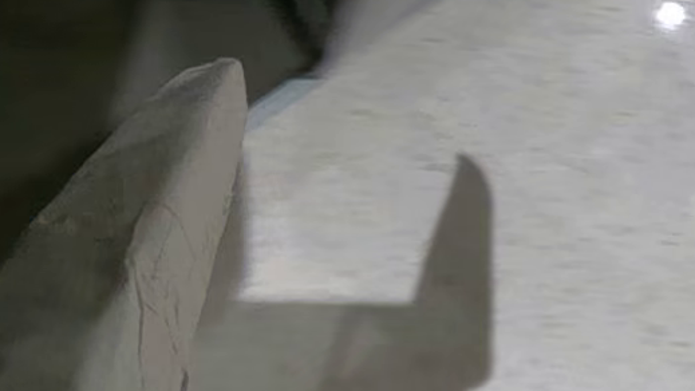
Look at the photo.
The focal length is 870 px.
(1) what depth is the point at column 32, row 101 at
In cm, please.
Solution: 18.4 cm
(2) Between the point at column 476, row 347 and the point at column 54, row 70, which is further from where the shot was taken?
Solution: the point at column 476, row 347
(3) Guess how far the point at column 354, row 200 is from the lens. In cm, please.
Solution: 26.5 cm
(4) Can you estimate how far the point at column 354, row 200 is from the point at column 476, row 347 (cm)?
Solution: 5.7 cm
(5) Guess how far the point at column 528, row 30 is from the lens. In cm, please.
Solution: 28.7 cm
